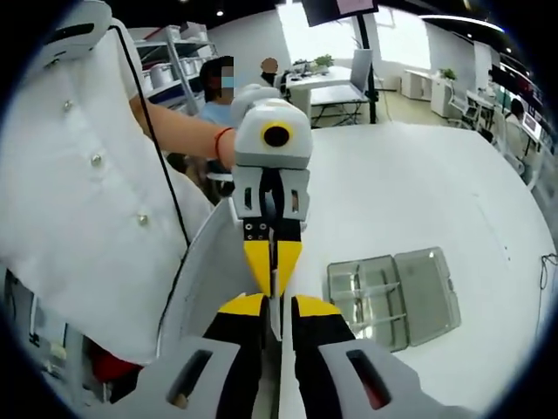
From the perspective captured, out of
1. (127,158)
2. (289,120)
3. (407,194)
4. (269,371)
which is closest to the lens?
(289,120)

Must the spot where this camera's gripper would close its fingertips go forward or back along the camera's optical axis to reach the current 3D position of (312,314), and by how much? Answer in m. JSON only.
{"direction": "back", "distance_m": 0.042}

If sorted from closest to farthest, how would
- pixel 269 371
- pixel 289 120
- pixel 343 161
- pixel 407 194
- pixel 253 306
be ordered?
1. pixel 253 306
2. pixel 289 120
3. pixel 269 371
4. pixel 407 194
5. pixel 343 161

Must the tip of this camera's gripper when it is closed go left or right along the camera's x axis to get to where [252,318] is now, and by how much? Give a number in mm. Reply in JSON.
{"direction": "left", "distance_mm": 17}

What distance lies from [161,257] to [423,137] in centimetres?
89.6

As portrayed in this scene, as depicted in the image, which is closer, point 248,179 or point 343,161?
point 248,179

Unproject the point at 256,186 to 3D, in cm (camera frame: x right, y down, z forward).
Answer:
(-2.2, -2.6, 17.6)

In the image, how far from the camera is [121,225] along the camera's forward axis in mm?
141

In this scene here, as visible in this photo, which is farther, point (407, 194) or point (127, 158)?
point (407, 194)

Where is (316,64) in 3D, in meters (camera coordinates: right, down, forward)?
(0.592, -2.442, 2.244)

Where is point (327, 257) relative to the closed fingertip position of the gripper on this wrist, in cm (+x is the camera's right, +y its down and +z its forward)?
(8.8, 2.3, 21.5)

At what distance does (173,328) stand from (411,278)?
0.364m

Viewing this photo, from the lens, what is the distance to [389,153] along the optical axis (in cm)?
51.3

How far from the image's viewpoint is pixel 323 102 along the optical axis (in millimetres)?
676

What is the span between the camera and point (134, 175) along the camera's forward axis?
0.554 ft

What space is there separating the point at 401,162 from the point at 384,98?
3.897 metres

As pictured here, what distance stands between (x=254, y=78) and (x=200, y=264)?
14.780ft

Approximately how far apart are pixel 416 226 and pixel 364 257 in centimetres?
14.8

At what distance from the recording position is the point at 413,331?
7.17 inches

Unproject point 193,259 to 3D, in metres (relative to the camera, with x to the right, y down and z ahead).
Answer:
(-0.122, 0.065, 0.236)

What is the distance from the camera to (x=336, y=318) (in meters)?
0.078

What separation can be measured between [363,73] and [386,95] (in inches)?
152.75

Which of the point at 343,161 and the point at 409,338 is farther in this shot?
the point at 343,161

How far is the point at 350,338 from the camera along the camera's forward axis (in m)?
0.060

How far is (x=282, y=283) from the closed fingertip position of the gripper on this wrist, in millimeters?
21

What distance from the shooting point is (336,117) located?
2.380 meters

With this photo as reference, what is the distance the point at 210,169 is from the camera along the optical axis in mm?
1040
